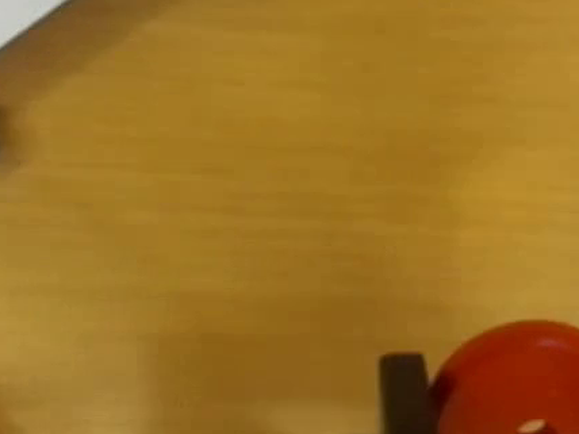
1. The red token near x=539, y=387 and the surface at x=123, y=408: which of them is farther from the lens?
the surface at x=123, y=408
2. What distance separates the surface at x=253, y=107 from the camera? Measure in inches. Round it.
8 inches
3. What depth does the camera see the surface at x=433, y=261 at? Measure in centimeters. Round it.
22 centimeters
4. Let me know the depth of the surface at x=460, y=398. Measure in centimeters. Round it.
16 centimeters
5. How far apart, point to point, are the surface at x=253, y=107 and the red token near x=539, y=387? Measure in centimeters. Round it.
9 centimeters
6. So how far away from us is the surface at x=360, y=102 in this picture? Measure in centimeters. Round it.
21 centimeters
